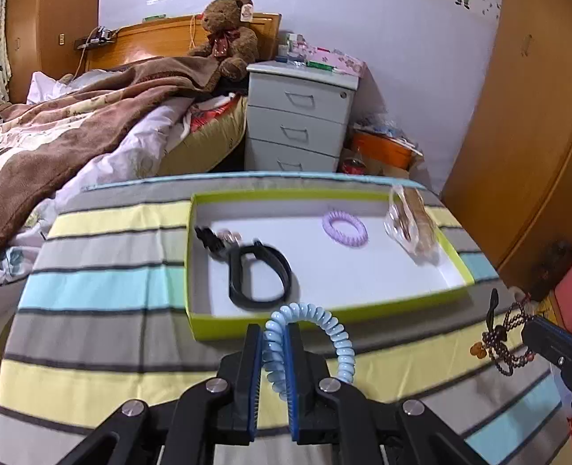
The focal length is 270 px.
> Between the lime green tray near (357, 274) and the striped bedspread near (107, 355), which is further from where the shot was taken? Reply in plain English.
When the striped bedspread near (107, 355) and the lime green tray near (357, 274) are compared by camera distance, the farther is the lime green tray.
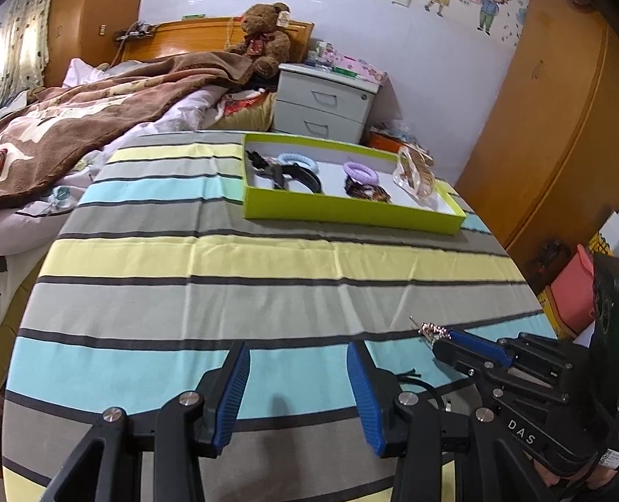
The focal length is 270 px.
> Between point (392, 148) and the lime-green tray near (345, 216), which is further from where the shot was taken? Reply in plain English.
When the lime-green tray near (345, 216) and point (392, 148) are compared by camera distance, the farther is point (392, 148).
